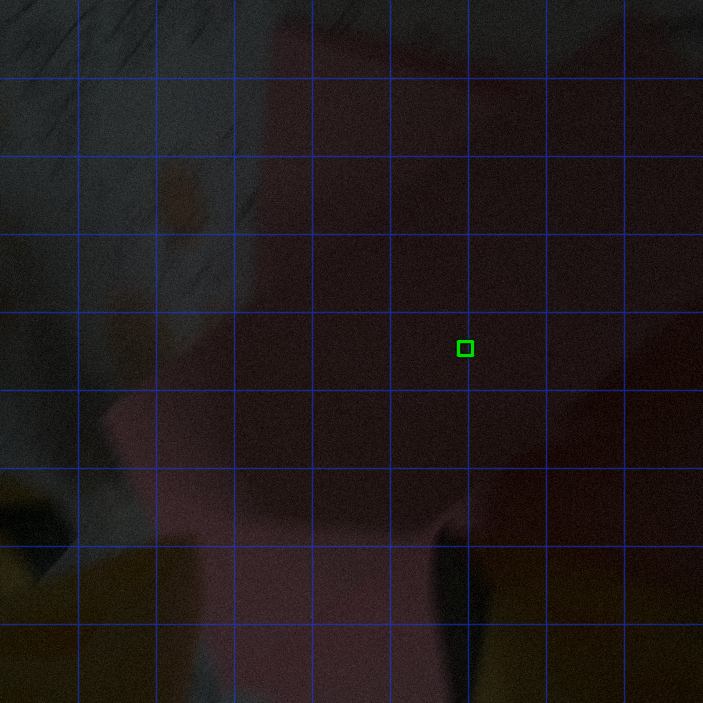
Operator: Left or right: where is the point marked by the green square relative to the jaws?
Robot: Easy: right.
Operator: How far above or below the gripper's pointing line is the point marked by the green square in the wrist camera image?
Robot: Estimate: 3.5 cm up.
